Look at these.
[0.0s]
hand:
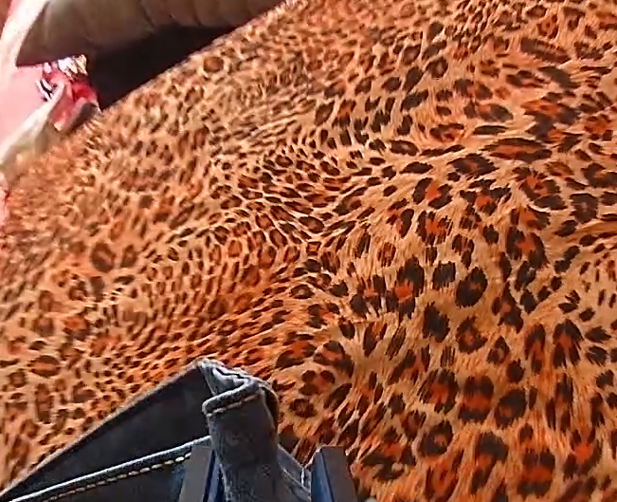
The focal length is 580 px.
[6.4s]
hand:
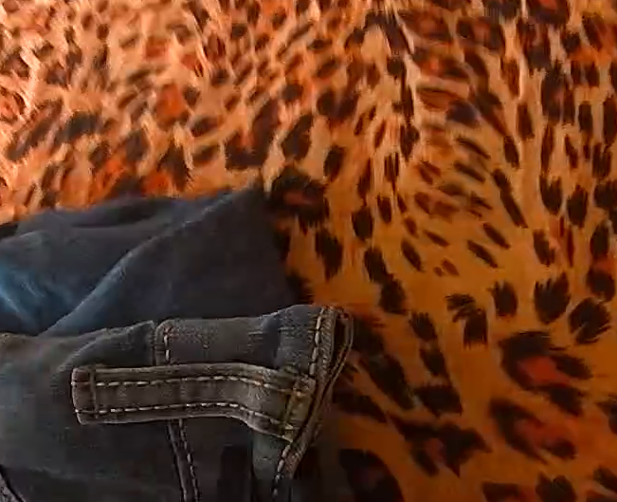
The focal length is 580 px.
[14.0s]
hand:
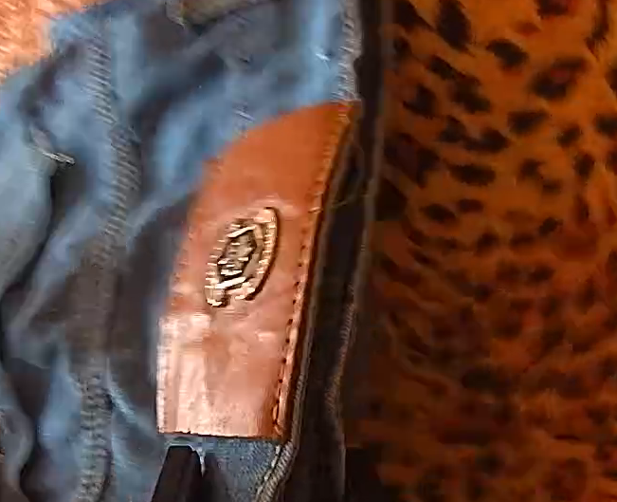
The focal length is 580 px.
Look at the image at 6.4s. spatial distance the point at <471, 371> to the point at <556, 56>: 8 cm
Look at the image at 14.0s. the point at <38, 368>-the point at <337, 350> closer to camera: the point at <337, 350>
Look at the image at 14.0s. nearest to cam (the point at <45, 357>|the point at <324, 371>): the point at <324, 371>
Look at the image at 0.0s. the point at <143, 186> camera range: 44 cm
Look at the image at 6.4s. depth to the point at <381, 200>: 15 cm
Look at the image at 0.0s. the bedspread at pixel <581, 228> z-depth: 28 cm
